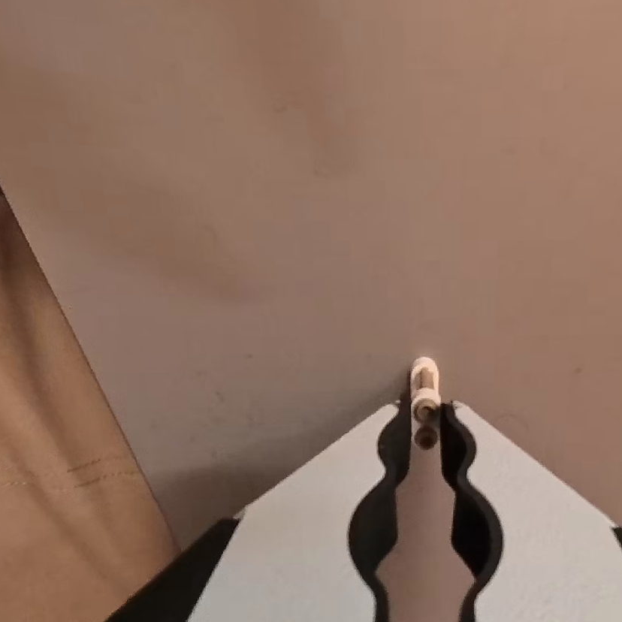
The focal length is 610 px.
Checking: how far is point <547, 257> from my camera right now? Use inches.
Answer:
The depth is 6.2 inches.
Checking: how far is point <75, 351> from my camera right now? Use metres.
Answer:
Estimated at 0.219 metres.
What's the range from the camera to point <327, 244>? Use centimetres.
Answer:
Depth: 16.0 centimetres.
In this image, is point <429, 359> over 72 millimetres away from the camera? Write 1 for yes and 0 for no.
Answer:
1
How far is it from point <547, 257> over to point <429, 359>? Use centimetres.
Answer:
Best guess: 4.1 centimetres.
